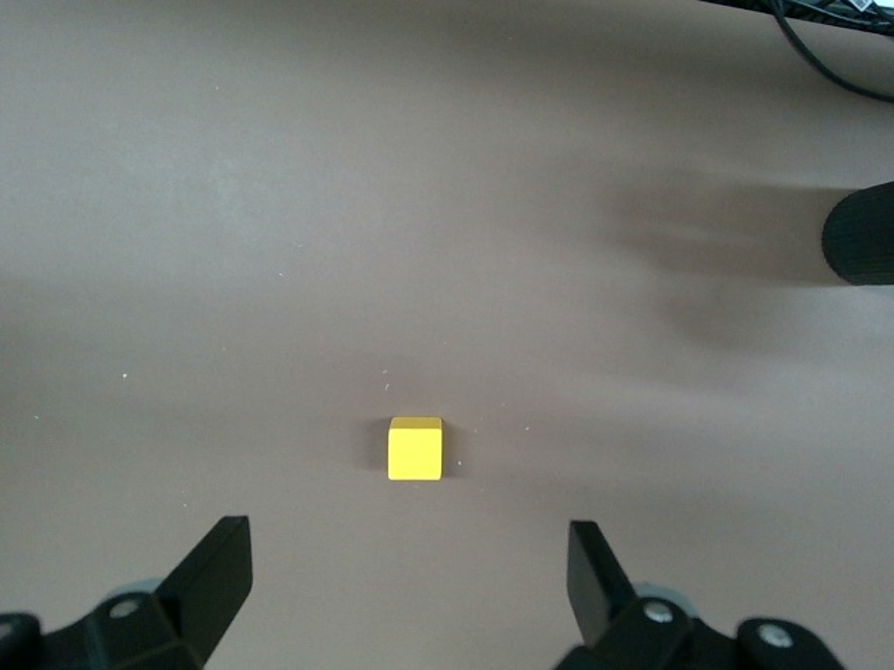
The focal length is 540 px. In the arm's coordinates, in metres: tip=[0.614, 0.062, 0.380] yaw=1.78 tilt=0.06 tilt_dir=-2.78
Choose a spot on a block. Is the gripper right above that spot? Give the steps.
Block: at (414, 448)
Going straight down, the gripper lands at: (440, 374)
Gap right in the picture ≈ -0.024 m
Gap up in the picture ≈ -0.062 m
Picture right, in the arm's axes = (cos(yaw), sin(yaw)) = (cos(1.78), sin(1.78)) = (-0.208, 0.978)
Picture up, in the arm's axes = (-sin(yaw), cos(yaw)) = (-0.978, -0.208)
Move = gap right × picture right + gap up × picture up = -0.024 × (-0.208, 0.978) + (-0.062) × (-0.978, -0.208) = (0.066, -0.011) m
Target = tip + move = (0.614, 0.062) + (0.066, -0.011) = (0.680, 0.051) m
Distance to move = √(0.066² + (-0.011)²) = 0.067 m
Lined up (within 0.02 m)? 0.067 ≥ 0.02, so no
